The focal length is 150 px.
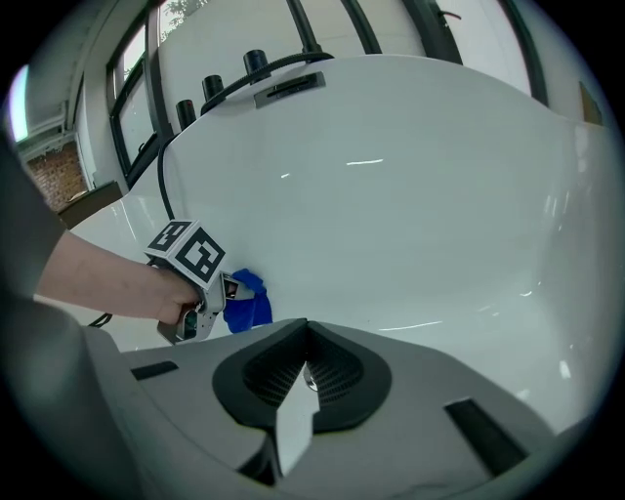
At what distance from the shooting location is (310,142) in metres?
0.18

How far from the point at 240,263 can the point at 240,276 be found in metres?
0.03

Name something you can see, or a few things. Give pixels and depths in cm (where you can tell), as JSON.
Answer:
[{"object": "blue cloth", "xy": [246, 302], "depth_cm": 27.0}, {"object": "bracket", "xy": [255, 73]}]

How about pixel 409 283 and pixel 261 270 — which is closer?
pixel 409 283

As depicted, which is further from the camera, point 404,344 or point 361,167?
point 361,167

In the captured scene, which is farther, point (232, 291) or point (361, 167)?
point (232, 291)

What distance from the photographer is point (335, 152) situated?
0.18 meters

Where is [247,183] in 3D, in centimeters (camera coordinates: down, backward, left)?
(-10.9, -22.2, 10.6)

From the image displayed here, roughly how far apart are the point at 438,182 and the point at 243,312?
0.40 m

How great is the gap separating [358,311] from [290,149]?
0.29m

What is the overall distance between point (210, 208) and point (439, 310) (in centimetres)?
48.0

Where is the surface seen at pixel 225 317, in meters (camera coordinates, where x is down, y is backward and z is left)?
(0.138, -0.253, 0.172)

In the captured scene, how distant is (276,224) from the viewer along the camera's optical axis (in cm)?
23.9

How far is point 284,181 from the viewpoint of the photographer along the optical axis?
211 mm

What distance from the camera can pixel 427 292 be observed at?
21.6 centimetres

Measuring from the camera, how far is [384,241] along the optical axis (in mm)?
212

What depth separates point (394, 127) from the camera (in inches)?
5.92

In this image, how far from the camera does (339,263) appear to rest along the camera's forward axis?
9.40 inches
